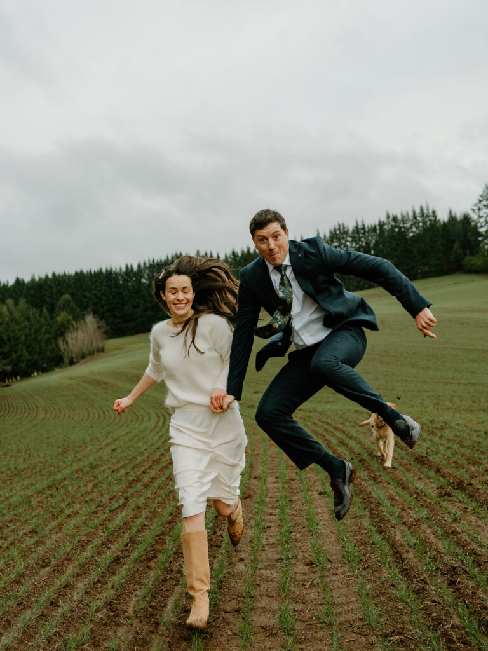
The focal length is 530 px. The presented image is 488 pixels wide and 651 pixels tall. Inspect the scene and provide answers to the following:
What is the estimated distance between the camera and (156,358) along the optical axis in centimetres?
462

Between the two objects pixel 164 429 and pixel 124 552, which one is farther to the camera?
pixel 164 429

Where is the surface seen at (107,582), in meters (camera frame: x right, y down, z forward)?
(-1.28, 2.40, 4.93)

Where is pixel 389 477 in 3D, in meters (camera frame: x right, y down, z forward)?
(2.34, 2.44, 8.51)

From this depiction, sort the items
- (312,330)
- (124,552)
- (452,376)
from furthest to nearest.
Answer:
1. (452,376)
2. (124,552)
3. (312,330)

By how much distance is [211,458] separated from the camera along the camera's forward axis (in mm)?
4332

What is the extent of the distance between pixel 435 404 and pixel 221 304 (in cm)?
1686

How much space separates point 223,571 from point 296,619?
1280 mm

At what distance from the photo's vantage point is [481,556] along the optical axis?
15.5 ft

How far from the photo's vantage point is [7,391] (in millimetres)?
44062

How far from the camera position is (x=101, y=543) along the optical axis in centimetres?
625

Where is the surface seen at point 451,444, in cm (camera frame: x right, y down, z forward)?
(433, 249, 1103)

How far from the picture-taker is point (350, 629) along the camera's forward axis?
145 inches

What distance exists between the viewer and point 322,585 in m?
4.46

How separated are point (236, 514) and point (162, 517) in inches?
110

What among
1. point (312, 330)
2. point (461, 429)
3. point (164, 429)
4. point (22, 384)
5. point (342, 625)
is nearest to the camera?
point (342, 625)

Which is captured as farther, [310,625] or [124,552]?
[124,552]

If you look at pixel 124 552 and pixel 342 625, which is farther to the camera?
pixel 124 552

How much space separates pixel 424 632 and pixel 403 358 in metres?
30.1

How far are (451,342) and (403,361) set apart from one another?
5.39m

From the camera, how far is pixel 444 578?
433 cm

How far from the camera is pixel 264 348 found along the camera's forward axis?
4543mm

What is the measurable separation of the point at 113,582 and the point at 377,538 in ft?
8.77
